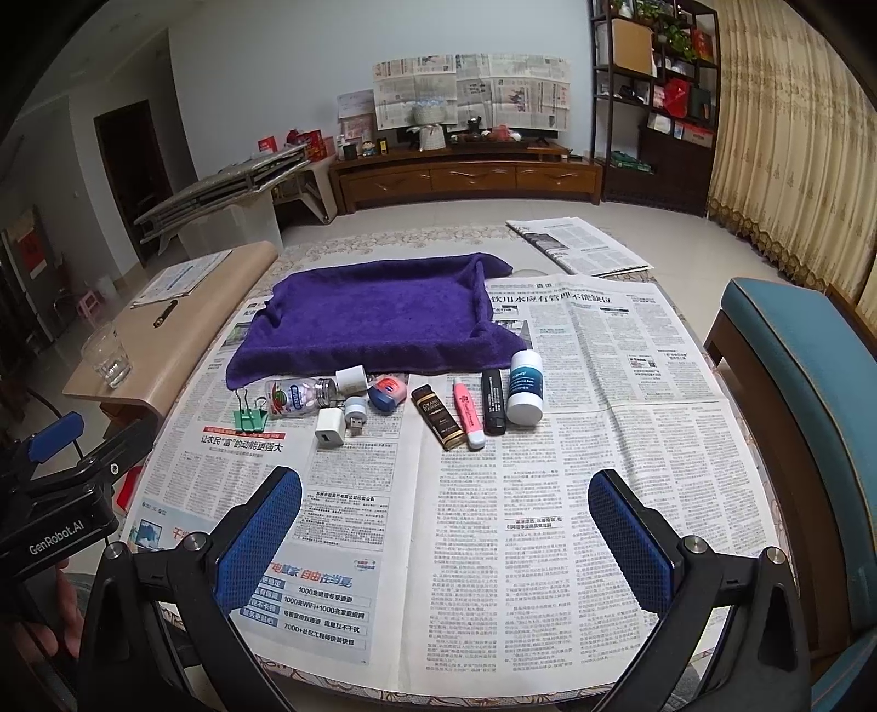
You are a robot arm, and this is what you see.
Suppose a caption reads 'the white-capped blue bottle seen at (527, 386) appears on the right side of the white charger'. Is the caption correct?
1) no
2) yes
2) yes
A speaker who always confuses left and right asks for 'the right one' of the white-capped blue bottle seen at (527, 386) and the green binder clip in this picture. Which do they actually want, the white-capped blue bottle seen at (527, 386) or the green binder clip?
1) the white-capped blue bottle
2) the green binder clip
2) the green binder clip
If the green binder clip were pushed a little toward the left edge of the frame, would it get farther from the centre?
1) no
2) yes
2) yes
